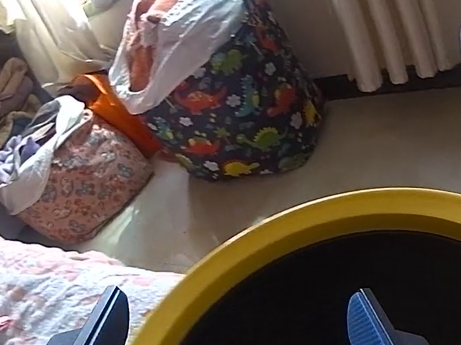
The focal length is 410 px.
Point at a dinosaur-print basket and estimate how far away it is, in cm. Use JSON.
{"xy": [250, 111], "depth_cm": 109.8}
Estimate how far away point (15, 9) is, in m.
1.567
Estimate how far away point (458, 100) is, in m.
1.110
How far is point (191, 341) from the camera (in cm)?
25.7
